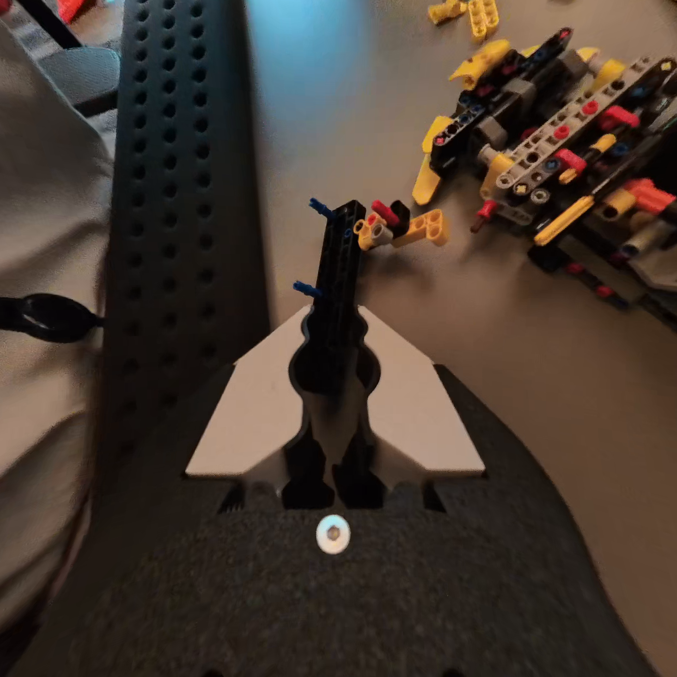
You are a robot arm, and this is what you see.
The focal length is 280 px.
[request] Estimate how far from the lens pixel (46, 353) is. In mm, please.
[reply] Approximately 170mm
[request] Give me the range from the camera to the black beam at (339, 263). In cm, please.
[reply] Approximately 15.2cm
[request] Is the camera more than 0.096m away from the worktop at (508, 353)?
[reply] Yes
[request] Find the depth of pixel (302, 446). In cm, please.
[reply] Approximately 7.1cm
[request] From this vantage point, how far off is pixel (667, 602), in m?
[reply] Approximately 0.107m
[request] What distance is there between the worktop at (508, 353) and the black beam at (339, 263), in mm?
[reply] Approximately 96mm
